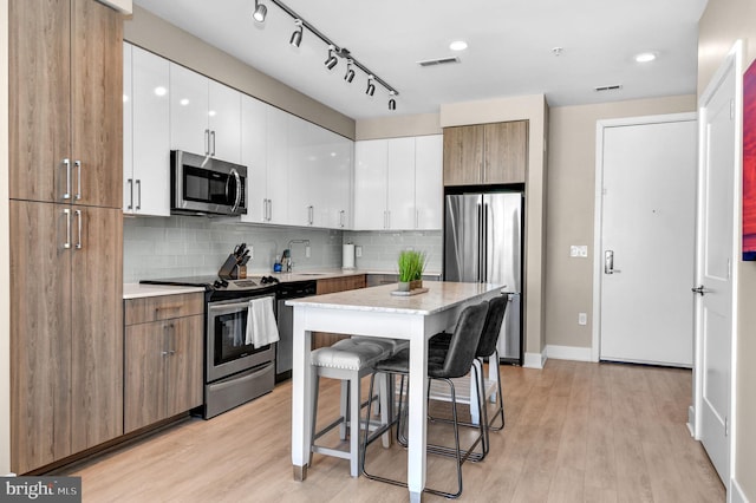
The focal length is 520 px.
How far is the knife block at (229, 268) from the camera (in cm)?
402.3
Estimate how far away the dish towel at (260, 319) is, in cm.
382.2
